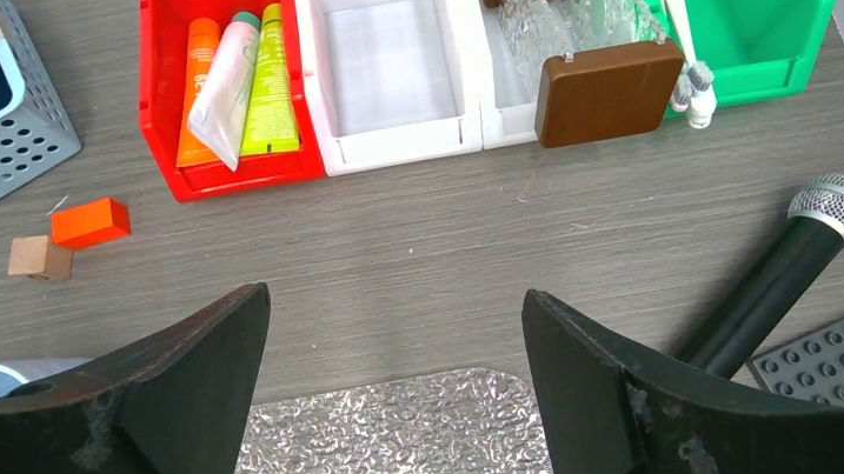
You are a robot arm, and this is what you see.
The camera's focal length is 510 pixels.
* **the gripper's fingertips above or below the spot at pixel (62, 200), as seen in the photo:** Below
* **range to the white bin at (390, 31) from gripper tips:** 36.6 centimeters
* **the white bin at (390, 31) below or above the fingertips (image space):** Above
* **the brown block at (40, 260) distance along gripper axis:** 15.6 centimeters
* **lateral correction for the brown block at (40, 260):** Left
